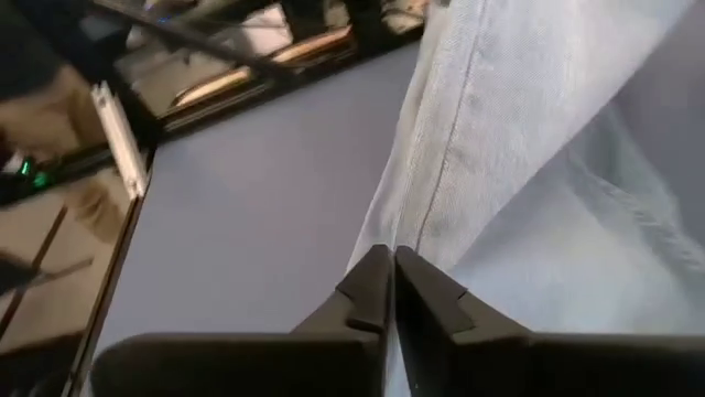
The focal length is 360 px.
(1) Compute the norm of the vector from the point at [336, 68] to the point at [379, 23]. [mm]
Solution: 95 millimeters
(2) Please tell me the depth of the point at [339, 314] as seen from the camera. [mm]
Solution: 63 millimeters
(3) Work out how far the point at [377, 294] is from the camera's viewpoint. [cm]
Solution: 7.2 centimeters
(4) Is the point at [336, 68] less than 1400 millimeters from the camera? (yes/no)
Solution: Yes
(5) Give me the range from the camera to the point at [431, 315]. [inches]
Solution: 2.6 inches
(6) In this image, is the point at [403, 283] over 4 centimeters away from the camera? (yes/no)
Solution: Yes
